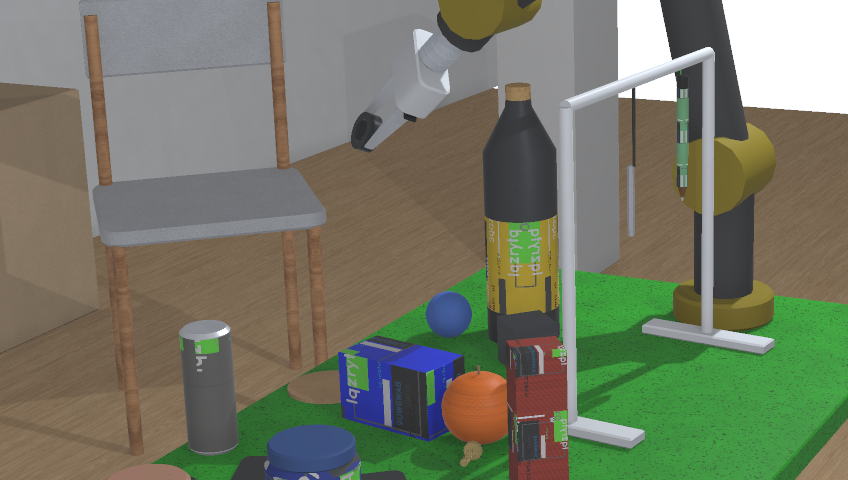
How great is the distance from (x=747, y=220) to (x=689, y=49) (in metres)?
0.22

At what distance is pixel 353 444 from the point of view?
1558 mm

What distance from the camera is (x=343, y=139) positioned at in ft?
19.95

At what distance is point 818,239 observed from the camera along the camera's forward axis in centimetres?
477.1

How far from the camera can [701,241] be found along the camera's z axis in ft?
7.12

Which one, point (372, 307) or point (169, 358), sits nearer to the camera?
point (169, 358)

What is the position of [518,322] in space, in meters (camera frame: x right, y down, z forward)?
(0.109, 0.096, 2.059)

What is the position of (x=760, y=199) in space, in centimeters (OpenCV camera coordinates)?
(98.0, -11.8, 518.4)

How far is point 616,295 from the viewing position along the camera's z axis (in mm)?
2314

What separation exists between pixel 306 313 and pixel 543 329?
233.1 centimetres

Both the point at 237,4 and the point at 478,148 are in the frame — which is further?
the point at 478,148

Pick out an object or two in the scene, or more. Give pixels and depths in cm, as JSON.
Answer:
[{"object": "jar", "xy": [312, 454], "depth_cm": 153.6}, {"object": "coaster", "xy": [316, 388], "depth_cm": 202.0}]

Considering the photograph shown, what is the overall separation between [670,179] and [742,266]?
3.31 metres

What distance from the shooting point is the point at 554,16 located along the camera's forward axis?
14.023 feet

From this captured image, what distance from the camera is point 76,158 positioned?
169.05 inches

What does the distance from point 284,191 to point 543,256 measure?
1596mm

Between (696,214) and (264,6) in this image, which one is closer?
(696,214)

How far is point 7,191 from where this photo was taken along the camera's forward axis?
4097mm
